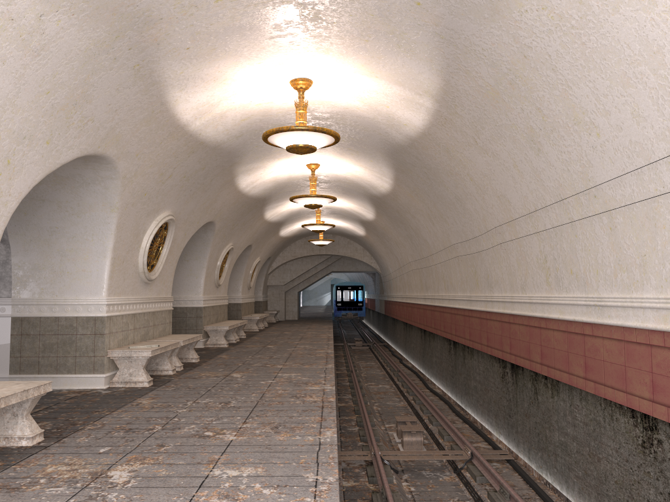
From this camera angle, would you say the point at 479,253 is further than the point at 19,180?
Yes

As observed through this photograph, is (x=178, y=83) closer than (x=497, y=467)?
Yes

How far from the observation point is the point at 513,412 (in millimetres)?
8283

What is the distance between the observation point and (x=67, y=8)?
4.42 meters

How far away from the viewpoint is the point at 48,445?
16.0 ft

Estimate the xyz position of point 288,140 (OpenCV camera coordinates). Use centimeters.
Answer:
(-58, -138, 724)

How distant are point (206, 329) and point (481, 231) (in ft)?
25.2

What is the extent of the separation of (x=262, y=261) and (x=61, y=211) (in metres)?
15.4

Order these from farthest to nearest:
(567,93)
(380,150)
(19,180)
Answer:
(380,150) > (19,180) > (567,93)

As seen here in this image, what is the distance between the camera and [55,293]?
796 cm

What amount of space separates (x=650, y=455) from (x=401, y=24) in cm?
438

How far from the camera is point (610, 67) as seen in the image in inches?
160

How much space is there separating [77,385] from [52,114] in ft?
13.5

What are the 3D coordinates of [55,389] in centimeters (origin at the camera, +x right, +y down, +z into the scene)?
(-377, 186, 782)

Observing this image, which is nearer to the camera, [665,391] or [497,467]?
[665,391]

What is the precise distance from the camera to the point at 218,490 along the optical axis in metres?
3.73

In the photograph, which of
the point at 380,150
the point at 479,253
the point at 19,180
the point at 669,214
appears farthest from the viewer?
the point at 380,150

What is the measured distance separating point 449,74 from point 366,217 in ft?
39.6

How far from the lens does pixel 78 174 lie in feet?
23.7

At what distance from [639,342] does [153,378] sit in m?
6.76

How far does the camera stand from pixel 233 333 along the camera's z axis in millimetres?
15713

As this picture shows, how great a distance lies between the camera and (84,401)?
273 inches

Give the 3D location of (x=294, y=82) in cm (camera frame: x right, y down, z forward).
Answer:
(-52, -216, 742)
